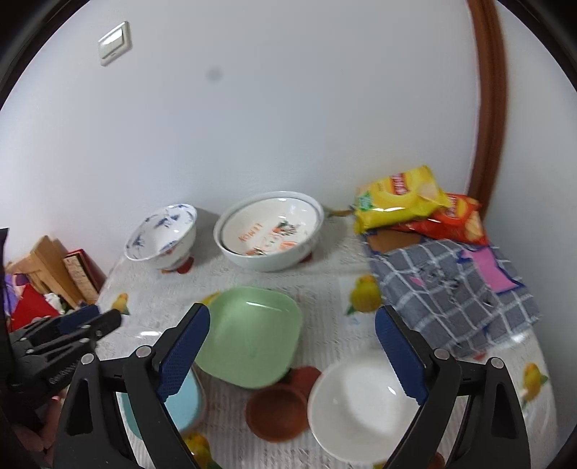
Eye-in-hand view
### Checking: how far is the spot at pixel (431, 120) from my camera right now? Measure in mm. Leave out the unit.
353

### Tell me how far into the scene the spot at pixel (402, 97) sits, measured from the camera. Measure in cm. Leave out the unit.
33

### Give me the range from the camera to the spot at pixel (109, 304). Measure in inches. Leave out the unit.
14

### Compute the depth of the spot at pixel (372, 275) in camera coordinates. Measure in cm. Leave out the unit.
33

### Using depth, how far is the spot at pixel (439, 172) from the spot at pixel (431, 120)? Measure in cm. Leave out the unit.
14

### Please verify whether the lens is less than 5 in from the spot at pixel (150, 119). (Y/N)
N

